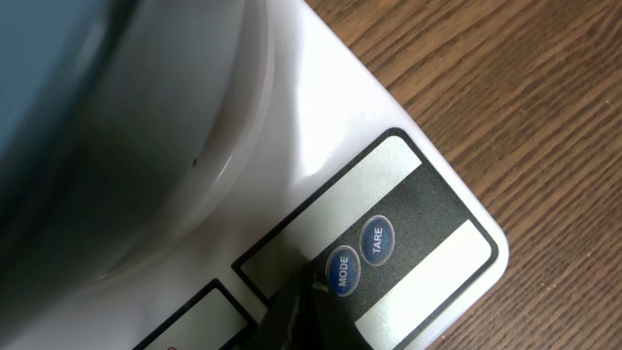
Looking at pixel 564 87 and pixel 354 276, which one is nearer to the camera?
pixel 354 276

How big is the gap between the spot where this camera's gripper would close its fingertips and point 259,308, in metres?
0.017

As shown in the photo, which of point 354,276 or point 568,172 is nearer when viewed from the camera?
point 354,276

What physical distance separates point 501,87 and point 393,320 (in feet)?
0.319

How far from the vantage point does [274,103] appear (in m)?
0.100

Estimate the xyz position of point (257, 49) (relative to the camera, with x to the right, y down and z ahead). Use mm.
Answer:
(-18, -40, 100)

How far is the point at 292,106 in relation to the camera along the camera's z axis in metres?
0.100

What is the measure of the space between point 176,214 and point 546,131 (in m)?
0.138

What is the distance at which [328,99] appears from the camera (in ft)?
0.330

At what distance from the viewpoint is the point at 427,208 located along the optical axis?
10.0 centimetres

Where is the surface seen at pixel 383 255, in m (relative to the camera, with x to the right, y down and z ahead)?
(0.022, 0.025, 0.099)

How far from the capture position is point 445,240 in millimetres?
101

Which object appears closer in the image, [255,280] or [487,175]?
[255,280]

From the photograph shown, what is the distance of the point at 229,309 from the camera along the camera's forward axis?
0.096 m

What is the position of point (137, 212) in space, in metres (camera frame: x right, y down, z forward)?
(-0.052, 0.011, 0.094)

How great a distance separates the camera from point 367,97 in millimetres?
101

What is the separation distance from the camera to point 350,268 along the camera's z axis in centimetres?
9.9

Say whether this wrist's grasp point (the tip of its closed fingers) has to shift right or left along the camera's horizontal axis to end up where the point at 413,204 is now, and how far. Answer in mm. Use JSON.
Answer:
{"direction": "right", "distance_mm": 33}

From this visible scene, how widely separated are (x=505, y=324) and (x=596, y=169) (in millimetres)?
69

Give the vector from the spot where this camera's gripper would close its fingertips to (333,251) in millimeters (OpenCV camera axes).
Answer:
(8, -10, 3)

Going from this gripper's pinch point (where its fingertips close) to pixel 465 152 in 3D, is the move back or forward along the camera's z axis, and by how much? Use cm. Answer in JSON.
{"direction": "forward", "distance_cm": 2.6}

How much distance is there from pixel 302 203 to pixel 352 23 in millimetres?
77

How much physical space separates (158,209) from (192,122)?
0.093 ft

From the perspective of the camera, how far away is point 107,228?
0.092 meters

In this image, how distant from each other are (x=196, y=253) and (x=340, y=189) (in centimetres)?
4.8
